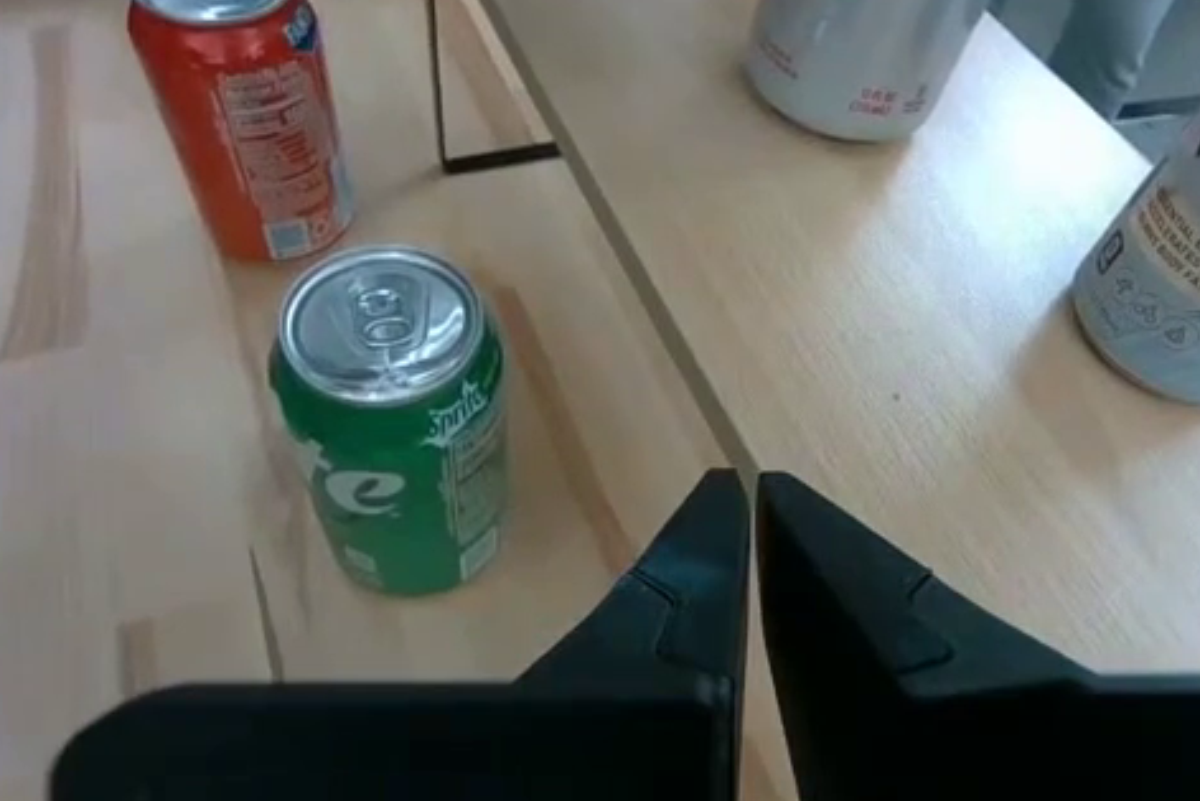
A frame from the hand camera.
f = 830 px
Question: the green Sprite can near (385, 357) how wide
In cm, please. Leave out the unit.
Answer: 5.7

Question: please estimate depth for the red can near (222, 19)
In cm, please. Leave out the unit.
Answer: 28.8

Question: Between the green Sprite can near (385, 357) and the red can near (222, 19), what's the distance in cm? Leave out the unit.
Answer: 16.5

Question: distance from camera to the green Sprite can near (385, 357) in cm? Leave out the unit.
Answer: 21.4

